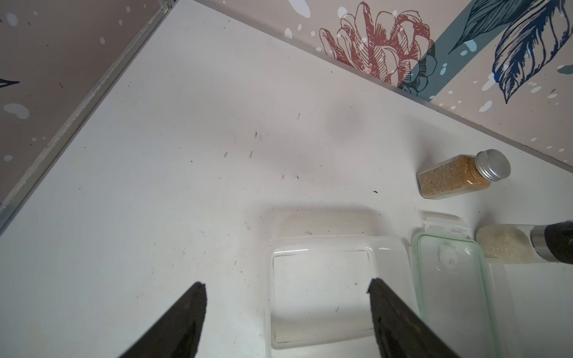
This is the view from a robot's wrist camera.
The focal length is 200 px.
I need to know if the spot at column 96, row 232 is closer than 440 mm to the camera. Answer in JSON.
Answer:
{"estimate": true}
How far apart are the spot at column 170, row 177 and the spot at column 300, row 176 in real space, point to point? [millimetres] Answer in JSON.
Answer:
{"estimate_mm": 201}
What depth does the camera see the spot at column 286, row 170 at? [millimetres] Answer in JSON.
Answer:
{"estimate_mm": 340}
Less than 680 mm from the camera: is that where the spot at column 300, row 176 is? Answer in JSON.
Answer:
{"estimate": true}
